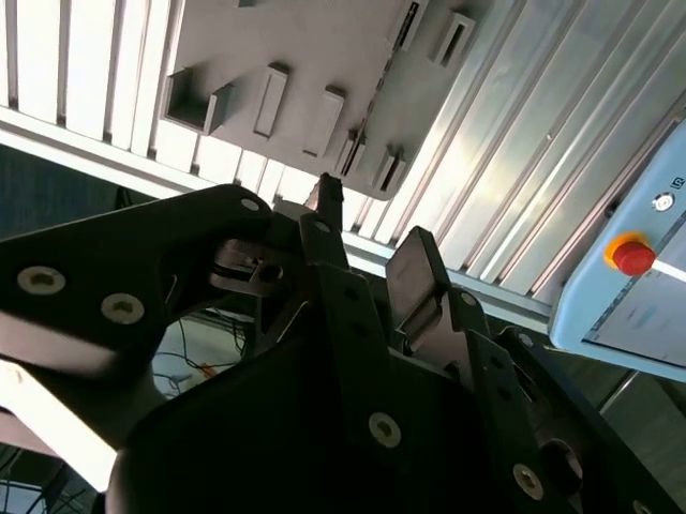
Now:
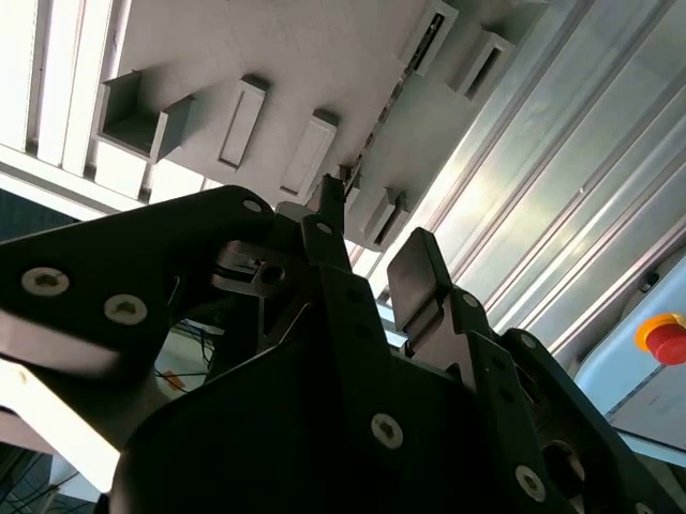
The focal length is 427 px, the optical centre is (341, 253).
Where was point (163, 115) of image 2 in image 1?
[213, 97]
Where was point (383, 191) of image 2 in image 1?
[384, 148]
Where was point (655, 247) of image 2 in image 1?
[616, 180]
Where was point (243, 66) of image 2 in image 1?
[269, 56]
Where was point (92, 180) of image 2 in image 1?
[154, 159]
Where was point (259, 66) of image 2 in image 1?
[281, 55]
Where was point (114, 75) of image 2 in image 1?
[170, 71]
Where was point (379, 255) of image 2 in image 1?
[387, 204]
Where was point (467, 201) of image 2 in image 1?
[454, 153]
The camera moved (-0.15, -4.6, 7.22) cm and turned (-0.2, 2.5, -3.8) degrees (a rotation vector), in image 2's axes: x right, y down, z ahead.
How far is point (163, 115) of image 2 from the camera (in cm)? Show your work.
Match in image 1: (213, 97)
Lens distortion: small
Corrected for the turn = (213, 97) rotated by (0.2, -2.5, 3.8) degrees = (203, 84)
Disparity in x = 203 − 163 = 40 px
Pixels from centre = 203 − 341 = -138 px
Depth = (focal length × move right − pixels from centre × move ahead) / disparity = (427 × (-0.15) − (-138) × 7.22) / 40 = (-64.05 − (-996.36)) / 40 = 932.31 / 40 = 23.3 cm
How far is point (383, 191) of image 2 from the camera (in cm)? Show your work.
Match in image 1: (384, 148)
Lens distortion: small
Corrected for the turn = (384, 148) rotated by (0.2, -2.5, 3.8) degrees = (372, 149)
Disparity in y = 149 − 191 = -42 px
Pixels from centre = 149 − 253 = -104 px
Depth = (focal length × move down − pixels from centre × move ahead) / disparity = (427 × (-4.6) − (-104) × 7.22) / (-42) = (-1964.2 − (-750.88)) / (-42) = -1213.32 / (-42) = 28.9 cm
